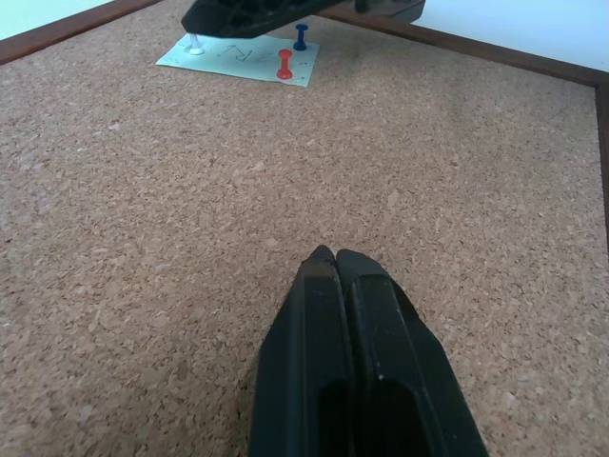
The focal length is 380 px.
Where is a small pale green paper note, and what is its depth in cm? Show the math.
Position in the image: (252, 59)
Edge pixels: (176, 44), (313, 65)
Size in pixels = √((313 − 176)² + (65 − 44)²) = 139 px
Actual size ≈ 7.4 cm
Distance = focal length × actual size / size in pixels = 380 × 7.4 / 139 = 20.2 cm
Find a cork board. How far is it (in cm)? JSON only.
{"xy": [167, 194], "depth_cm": 12.3}
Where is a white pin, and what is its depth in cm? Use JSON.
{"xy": [195, 49], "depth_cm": 19.2}
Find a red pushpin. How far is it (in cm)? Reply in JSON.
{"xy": [284, 73], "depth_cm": 18.2}
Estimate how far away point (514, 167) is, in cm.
14.7
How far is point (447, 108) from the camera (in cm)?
17.3
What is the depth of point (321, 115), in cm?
16.1
